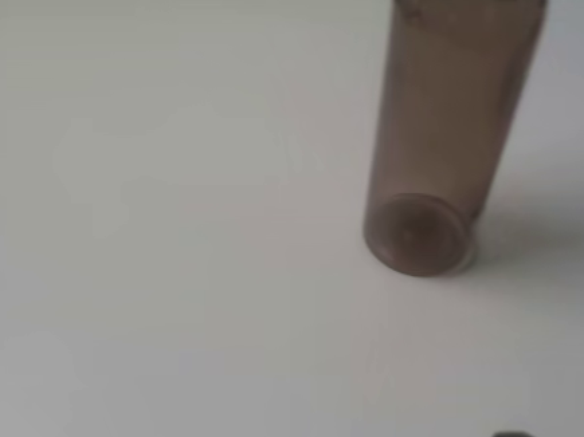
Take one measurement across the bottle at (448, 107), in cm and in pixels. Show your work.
True span ≈ 5.8 cm
Endpoints: (381, 99), (513, 116)
Span in pixels = √((513 - 381)² + (116 - 99)²) = 133 px
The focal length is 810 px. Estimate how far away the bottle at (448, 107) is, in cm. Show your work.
Depth = focal length · true span / span in pixels = 810 · 5.8 / 133 = 35.3 cm
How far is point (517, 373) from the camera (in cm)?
41.8
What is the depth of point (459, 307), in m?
0.445
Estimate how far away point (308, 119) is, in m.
0.547
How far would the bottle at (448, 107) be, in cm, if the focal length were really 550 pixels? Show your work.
Depth = focal length · true span / span in pixels = 550 · 5.8 / 133 = 24.0 cm
